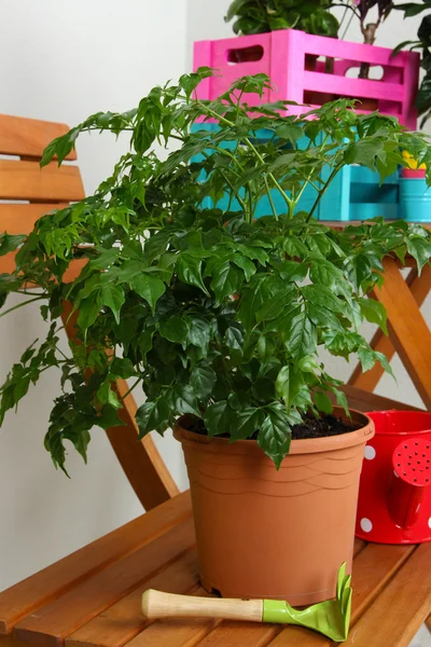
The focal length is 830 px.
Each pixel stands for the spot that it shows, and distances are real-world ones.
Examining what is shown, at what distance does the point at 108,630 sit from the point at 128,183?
422 mm

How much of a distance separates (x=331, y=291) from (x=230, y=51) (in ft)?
3.08

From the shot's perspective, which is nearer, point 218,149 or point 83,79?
point 218,149

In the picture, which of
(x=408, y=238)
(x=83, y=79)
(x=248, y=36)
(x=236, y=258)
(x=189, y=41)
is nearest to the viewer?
(x=236, y=258)

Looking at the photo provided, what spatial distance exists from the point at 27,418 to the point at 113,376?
2.88 ft

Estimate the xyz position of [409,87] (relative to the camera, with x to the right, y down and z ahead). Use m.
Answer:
(0.35, -0.43, 1.50)

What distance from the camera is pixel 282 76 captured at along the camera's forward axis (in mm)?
1319

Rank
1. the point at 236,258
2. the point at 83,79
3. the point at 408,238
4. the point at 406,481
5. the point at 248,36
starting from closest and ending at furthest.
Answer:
the point at 236,258
the point at 408,238
the point at 406,481
the point at 248,36
the point at 83,79

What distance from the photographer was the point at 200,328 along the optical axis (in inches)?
28.6

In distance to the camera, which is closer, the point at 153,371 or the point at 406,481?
the point at 153,371

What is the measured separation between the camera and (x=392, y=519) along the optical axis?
3.40ft

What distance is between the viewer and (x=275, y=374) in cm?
79

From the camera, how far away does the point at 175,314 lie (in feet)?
2.41

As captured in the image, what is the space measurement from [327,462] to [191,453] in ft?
0.45

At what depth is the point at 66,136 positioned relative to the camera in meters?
0.81

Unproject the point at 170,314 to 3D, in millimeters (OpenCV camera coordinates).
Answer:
(-40, -8, 737)

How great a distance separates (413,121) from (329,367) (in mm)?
711

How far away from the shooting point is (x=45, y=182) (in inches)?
52.4

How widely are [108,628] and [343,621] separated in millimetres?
222

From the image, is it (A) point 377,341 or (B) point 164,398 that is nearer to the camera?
(B) point 164,398

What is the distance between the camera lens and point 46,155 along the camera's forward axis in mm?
835

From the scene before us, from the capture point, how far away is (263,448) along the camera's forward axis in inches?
29.2

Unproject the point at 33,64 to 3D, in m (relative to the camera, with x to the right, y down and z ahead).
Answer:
(-0.33, -0.48, 1.53)
